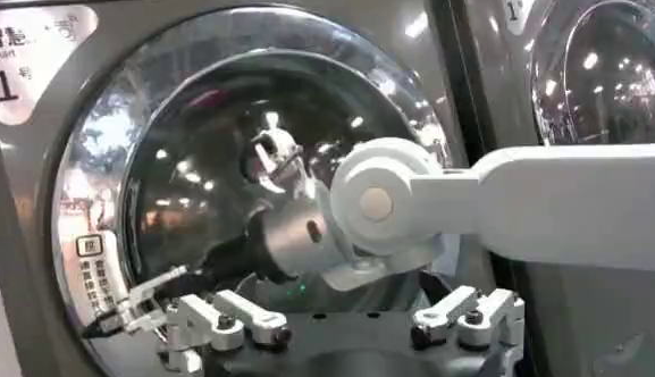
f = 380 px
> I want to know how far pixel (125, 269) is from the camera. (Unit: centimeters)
40.7 cm.
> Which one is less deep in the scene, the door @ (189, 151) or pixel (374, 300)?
The door @ (189, 151).
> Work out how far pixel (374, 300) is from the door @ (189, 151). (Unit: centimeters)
Close to 33.2 cm.
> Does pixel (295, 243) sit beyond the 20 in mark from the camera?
No.
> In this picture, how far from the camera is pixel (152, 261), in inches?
It's about 17.3 in away.
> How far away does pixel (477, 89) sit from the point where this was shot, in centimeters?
About 74.2 cm.
